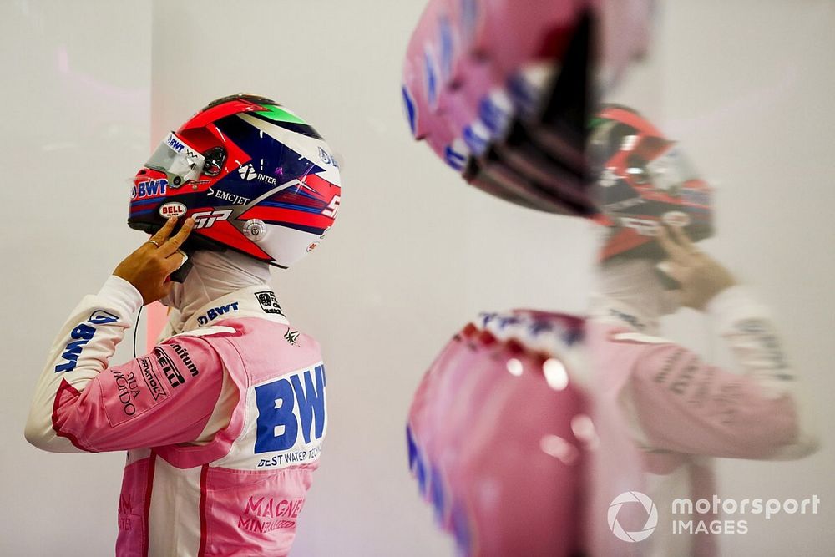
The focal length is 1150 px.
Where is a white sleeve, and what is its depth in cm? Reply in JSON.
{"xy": [80, 356], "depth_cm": 169.9}
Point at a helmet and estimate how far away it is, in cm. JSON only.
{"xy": [241, 181], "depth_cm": 178.9}
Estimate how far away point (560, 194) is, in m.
0.970
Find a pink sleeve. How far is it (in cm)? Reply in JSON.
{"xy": [144, 400], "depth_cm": 165.4}
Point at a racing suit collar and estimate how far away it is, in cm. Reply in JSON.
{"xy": [239, 307], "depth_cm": 182.8}
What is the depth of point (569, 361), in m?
0.960
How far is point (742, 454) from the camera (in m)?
0.912
